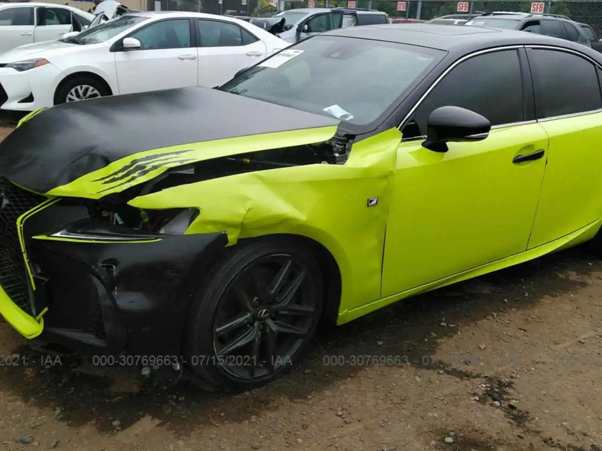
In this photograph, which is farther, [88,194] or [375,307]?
[375,307]

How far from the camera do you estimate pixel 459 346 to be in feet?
10.8

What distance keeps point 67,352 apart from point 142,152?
113 centimetres

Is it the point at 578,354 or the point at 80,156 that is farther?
the point at 578,354

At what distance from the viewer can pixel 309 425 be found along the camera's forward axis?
263 cm

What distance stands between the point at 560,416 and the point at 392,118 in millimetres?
1629

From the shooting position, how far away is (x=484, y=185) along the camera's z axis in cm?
325

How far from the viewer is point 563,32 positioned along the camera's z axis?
1283 centimetres

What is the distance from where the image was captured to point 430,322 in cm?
351

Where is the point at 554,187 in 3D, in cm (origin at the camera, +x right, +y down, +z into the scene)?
(158, -24, 366)

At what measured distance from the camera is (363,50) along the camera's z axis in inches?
141

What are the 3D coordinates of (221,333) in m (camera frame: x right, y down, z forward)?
(-0.34, 0.46, 2.59)

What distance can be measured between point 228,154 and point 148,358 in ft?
2.95

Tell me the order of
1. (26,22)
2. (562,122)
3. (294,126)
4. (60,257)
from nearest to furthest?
(60,257) → (294,126) → (562,122) → (26,22)

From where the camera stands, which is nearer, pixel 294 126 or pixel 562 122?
pixel 294 126

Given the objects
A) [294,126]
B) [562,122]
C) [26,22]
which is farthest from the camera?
[26,22]

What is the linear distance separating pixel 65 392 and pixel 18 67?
605 cm

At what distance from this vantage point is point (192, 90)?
3.73 m

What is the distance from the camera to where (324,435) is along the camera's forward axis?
8.45ft

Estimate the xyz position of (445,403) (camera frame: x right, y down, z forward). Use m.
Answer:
(0.68, 0.83, 2.82)

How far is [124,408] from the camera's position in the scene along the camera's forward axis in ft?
8.75

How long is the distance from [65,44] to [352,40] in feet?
18.5

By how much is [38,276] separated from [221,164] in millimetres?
867
